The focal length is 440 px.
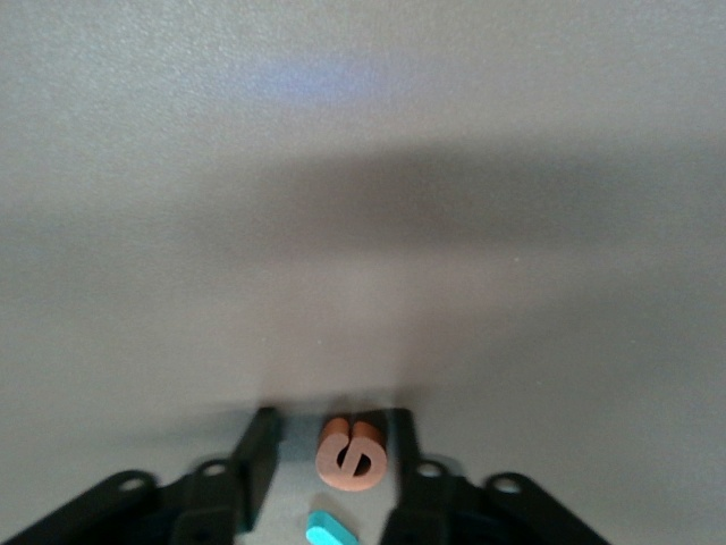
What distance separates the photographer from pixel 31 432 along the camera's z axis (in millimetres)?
157

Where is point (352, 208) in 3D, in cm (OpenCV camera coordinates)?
(-0.4, -2.0, 13.2)

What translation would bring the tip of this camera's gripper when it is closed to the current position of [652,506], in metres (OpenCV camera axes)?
(0.122, 0.030, 0.004)

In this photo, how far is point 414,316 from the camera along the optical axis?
0.14 meters

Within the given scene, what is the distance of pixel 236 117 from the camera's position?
124 millimetres

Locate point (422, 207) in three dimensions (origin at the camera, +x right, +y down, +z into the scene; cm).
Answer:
(1.7, -2.0, 13.2)

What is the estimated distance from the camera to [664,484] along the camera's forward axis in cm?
16.4

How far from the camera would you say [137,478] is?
11.1 cm

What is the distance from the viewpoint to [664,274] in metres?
0.14

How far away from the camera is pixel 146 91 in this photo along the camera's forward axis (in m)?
0.12

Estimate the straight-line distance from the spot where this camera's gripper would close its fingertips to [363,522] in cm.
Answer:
3.9

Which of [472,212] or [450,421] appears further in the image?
[450,421]

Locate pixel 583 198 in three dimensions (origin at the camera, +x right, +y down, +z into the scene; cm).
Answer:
(6.5, -2.3, 13.1)

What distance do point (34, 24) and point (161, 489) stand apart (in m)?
0.13

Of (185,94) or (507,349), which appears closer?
(185,94)

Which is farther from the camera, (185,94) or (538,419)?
(538,419)

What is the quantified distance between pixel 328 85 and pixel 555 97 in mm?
64

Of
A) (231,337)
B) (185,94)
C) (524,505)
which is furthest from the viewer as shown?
(231,337)

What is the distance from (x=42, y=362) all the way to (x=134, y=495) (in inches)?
2.91

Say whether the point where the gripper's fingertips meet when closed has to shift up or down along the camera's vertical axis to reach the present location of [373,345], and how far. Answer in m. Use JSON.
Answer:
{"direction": "up", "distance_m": 0.036}

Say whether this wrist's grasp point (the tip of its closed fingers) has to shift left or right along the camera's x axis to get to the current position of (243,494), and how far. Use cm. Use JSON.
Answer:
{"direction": "left", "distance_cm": 2.4}

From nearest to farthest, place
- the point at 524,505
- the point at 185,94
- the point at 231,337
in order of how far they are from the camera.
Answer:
1. the point at 524,505
2. the point at 185,94
3. the point at 231,337

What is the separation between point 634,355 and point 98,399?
186mm

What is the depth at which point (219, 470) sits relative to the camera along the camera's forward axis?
4.60 inches

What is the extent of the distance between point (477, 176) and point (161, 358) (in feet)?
0.39

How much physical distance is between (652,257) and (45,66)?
7.34 inches

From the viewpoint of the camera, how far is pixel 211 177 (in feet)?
0.42
